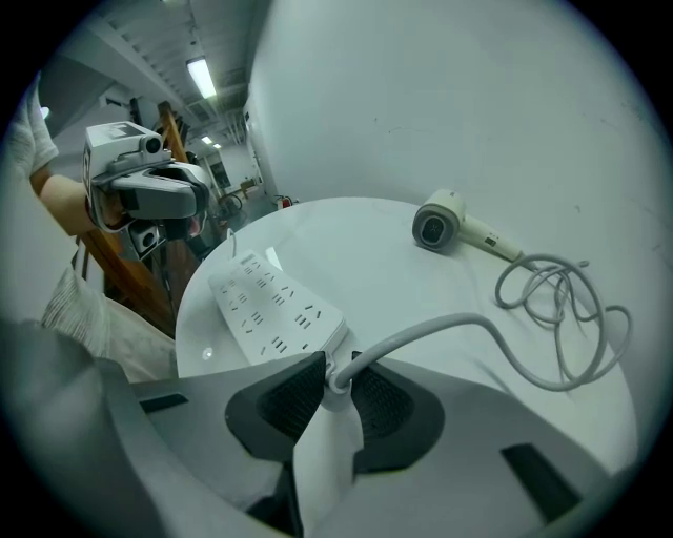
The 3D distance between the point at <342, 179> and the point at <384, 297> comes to 0.642m.
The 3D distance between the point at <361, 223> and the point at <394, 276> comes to 0.159m.
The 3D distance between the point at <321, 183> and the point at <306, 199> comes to 0.389m.
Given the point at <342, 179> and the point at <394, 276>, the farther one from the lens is the point at <342, 179>.
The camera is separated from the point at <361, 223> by 0.316m.
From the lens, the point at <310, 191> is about 1.044m away.
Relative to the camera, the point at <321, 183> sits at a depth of 0.843m.
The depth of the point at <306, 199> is 1.193m.
